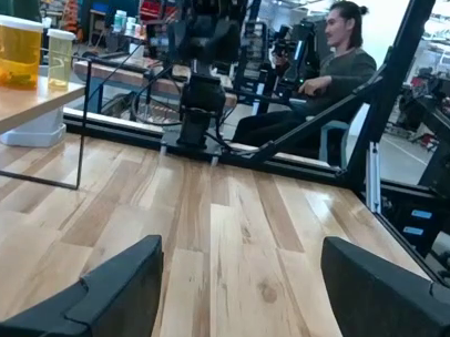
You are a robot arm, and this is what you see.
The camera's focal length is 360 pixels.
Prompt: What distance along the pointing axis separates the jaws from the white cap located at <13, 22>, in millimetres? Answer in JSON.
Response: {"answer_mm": 277}

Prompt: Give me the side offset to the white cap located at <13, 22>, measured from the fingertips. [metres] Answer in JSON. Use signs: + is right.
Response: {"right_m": -0.206}

